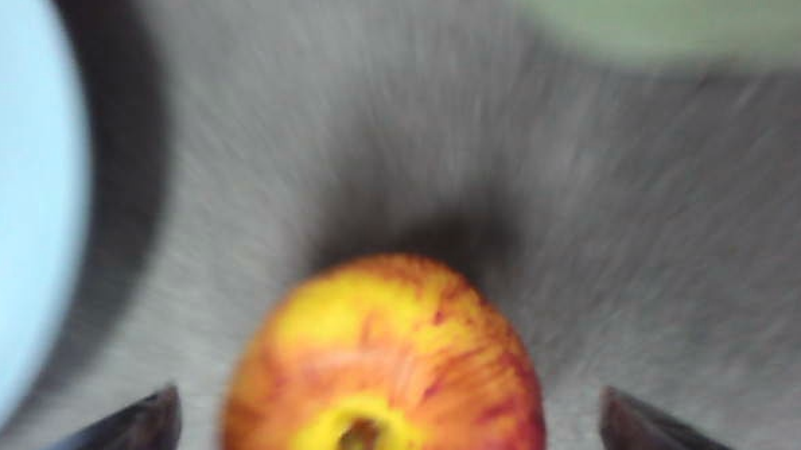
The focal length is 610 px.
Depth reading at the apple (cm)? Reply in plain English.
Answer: The apple sits about 11.8 cm away.
